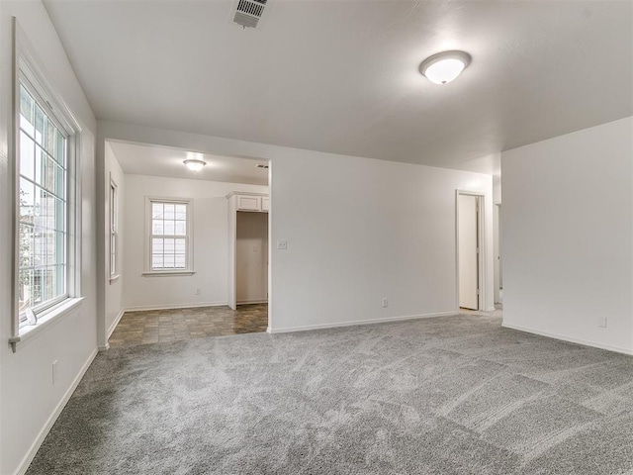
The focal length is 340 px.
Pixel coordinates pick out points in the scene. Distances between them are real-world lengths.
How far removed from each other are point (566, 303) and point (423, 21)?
12.3 ft

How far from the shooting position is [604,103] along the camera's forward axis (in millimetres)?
3236

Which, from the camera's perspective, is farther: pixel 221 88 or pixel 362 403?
pixel 221 88

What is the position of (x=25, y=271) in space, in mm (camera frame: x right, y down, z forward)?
(-1663, 195, 1952)

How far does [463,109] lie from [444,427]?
2.81 m

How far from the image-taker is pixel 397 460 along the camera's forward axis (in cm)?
177

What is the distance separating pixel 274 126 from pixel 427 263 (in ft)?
11.0

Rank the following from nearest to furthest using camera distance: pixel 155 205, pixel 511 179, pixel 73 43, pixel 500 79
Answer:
1. pixel 73 43
2. pixel 500 79
3. pixel 511 179
4. pixel 155 205

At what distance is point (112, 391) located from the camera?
2.65 meters

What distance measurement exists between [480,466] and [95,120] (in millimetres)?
4407

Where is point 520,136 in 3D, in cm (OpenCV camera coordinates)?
(248, -123, 416)

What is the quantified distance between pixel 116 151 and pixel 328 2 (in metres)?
4.09

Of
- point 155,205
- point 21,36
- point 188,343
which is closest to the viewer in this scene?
point 21,36

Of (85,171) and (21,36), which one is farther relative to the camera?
(85,171)

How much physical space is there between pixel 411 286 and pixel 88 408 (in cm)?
440

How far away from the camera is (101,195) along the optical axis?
3691 mm

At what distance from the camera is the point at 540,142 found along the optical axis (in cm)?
437

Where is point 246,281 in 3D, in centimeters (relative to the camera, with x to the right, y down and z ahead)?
(-149, 94, 729)

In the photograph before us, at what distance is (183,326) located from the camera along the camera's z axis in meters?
5.04

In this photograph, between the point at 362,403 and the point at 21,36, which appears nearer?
the point at 21,36

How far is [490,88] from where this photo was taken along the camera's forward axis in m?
2.92

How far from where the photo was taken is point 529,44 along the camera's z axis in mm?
2299

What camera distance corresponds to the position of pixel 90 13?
2045 mm
